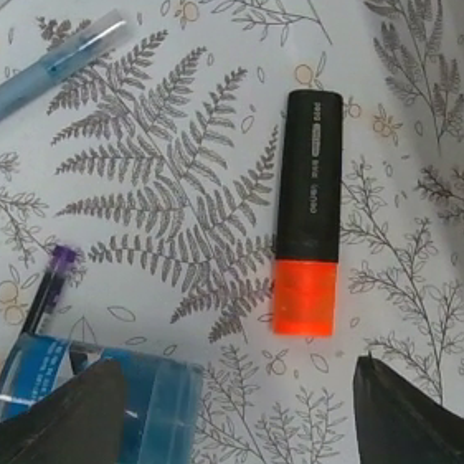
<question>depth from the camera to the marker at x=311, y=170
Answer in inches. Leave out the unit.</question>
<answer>10.8</answer>
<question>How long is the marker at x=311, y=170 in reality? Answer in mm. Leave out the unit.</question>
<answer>104</answer>
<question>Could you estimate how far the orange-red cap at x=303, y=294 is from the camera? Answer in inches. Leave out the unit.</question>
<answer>10.7</answer>
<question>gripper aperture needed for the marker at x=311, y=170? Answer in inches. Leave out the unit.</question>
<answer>1.0</answer>
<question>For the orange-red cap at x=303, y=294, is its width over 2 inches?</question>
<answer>no</answer>
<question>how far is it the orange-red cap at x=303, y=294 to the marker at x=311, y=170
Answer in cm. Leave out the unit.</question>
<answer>5.2</answer>
